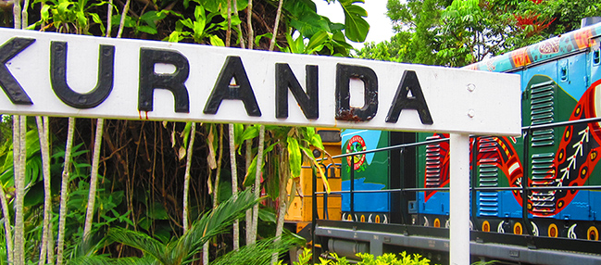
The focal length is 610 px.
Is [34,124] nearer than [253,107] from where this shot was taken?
No

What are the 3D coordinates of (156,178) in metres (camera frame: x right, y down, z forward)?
(-0.85, 0.27, 3.68)

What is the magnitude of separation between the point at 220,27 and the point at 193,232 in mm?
1519

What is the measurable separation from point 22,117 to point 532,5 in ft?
46.6

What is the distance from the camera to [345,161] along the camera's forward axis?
8.41 meters

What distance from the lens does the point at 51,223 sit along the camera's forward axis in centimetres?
320

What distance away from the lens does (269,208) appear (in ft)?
12.9

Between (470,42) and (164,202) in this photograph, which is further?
(470,42)

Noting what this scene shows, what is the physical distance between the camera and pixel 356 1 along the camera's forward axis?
4340 mm

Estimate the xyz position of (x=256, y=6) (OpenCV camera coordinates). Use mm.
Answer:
(-273, -797, 3887)

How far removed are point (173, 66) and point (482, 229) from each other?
460 centimetres

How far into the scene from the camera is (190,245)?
2482 mm

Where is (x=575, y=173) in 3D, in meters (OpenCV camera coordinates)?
(2.16, 0.32, 4.73)

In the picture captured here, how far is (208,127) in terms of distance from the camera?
3411 mm

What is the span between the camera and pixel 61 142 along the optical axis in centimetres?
372

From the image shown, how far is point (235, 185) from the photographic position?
129 inches

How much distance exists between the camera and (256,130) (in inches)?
129

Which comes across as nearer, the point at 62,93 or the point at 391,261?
the point at 62,93

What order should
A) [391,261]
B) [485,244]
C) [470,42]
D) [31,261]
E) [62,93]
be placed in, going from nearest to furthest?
[62,93]
[391,261]
[31,261]
[485,244]
[470,42]

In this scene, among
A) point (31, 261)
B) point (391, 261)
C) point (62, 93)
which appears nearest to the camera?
point (62, 93)

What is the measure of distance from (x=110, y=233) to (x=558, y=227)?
3.57 m

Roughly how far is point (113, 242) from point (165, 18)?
1339 mm

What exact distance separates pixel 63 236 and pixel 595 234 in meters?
3.71
